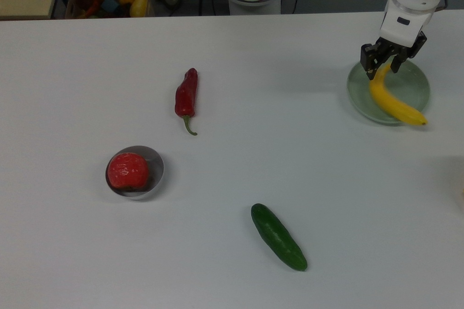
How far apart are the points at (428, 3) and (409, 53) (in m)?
0.193
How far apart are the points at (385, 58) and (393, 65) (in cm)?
8.8
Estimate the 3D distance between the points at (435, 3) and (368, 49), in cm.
15.2
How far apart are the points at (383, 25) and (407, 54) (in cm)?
19.6
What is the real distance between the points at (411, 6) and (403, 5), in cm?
1.3
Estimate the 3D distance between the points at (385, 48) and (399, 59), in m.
0.082
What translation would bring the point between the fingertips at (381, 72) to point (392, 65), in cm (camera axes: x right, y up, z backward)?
2.6, 1.5, 0.1
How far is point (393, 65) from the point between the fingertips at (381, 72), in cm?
3.1
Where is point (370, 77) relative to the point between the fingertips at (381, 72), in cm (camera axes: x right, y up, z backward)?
-2.8, -1.5, 2.1
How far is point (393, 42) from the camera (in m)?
0.798
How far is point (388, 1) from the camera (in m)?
0.732
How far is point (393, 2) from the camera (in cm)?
72.6
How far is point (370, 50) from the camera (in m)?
0.827
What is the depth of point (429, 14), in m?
0.725
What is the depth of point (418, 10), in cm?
71.3
